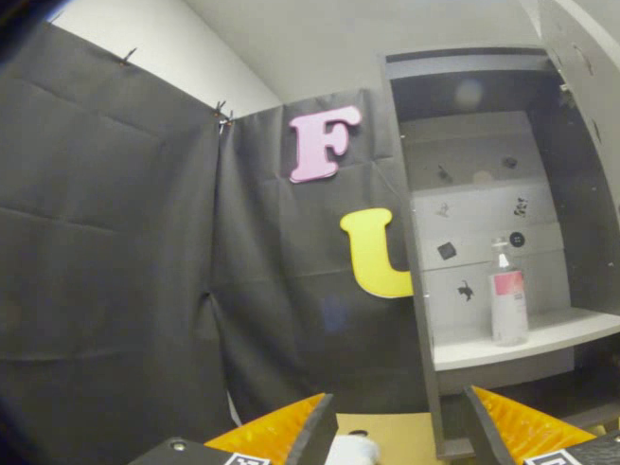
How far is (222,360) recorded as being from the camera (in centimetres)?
111.5

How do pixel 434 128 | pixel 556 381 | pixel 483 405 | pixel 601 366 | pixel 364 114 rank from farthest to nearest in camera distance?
pixel 364 114
pixel 434 128
pixel 556 381
pixel 601 366
pixel 483 405

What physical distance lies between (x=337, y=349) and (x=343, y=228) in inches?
19.02

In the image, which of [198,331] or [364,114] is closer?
[198,331]

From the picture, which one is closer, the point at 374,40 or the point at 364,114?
the point at 364,114

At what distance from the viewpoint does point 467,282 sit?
660 millimetres

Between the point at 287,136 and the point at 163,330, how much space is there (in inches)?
39.32

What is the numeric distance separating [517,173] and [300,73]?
2590 mm

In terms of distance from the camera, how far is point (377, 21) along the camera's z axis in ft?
5.957

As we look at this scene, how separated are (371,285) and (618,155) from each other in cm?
81.5

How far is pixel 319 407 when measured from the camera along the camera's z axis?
131mm

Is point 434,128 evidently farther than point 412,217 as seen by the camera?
Yes

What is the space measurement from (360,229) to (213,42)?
7.311 feet

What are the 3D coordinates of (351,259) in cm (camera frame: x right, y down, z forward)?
(14.0, 10.2, 101.7)

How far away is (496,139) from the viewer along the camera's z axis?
0.689 meters

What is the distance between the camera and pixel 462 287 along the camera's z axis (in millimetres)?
663

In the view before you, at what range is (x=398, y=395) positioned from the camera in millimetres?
878

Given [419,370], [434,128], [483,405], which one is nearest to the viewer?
[483,405]

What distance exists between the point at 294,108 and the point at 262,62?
162.2 centimetres

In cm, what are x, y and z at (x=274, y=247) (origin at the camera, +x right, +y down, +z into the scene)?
(-13.4, 6.3, 113.9)

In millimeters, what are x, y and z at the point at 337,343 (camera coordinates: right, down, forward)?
(78, 433, 984)

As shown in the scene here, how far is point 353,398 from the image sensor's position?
0.938 meters

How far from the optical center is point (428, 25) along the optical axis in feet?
5.710
